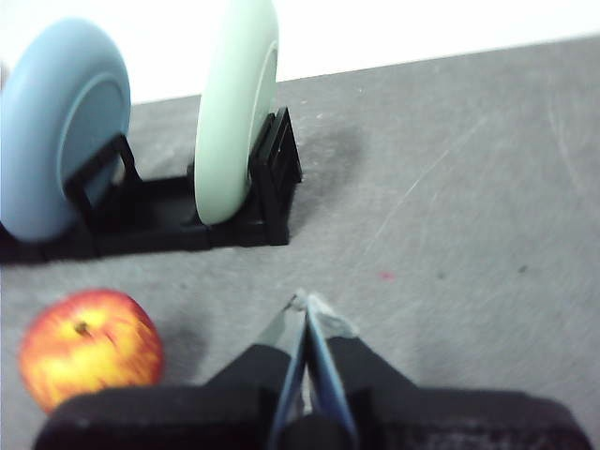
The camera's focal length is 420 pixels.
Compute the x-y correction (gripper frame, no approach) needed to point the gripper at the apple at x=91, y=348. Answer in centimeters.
10.8 cm left; 6.3 cm down
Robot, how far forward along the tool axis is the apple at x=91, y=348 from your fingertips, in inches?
~2.4 in
